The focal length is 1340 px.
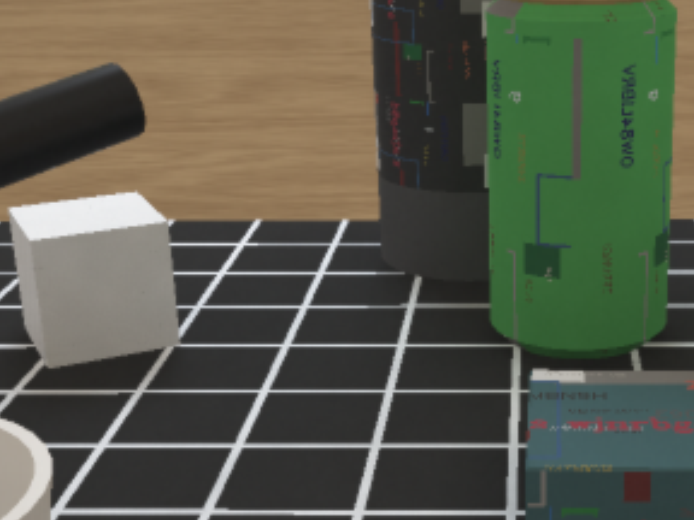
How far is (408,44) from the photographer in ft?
1.855

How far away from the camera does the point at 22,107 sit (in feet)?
1.223

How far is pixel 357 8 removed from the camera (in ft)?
3.165

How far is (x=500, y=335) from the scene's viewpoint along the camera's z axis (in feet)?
1.707

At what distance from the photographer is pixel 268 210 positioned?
1.020 meters

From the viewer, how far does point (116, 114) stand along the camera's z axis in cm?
38.3

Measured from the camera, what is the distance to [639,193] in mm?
472
